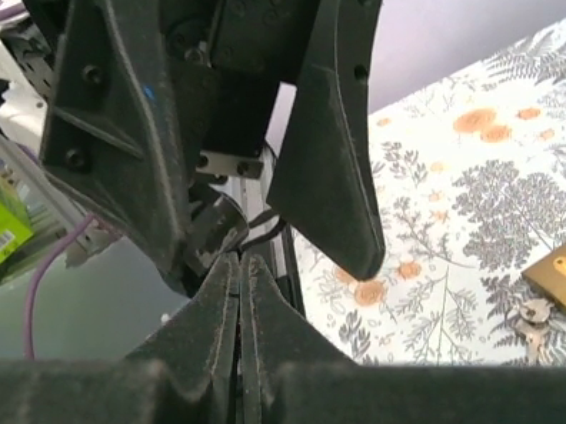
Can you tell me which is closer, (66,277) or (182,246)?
(182,246)

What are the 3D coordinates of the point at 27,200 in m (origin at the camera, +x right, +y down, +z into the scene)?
(-0.476, -0.021, 1.015)

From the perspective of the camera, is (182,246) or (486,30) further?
(486,30)

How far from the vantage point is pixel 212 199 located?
0.47 meters

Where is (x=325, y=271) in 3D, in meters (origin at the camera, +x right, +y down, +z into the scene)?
(0.040, 0.057, 0.546)

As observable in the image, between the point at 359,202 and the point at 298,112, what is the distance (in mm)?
53

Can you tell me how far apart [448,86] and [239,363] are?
26.32 inches

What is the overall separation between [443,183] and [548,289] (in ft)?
0.59

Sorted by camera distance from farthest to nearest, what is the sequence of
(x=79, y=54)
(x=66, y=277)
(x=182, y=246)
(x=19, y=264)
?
1. (x=19, y=264)
2. (x=66, y=277)
3. (x=79, y=54)
4. (x=182, y=246)

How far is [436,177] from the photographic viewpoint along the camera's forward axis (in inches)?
22.57

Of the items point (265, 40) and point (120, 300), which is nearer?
point (265, 40)

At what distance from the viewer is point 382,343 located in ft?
1.48

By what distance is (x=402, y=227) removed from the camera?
54.2 centimetres

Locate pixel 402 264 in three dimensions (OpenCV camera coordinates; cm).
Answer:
(10.4, 4.6, 50.5)

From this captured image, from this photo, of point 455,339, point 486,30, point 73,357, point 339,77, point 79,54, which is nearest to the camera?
point 79,54

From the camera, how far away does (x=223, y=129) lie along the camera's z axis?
230 millimetres

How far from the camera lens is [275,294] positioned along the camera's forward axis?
4.42 inches

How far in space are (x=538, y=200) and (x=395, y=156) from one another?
0.594ft

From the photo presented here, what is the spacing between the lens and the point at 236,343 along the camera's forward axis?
0.09 metres

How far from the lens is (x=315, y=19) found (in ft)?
0.73

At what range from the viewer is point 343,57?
0.679 feet

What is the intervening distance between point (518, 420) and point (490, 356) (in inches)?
15.71

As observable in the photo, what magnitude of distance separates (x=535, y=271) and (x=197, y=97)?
0.31 m
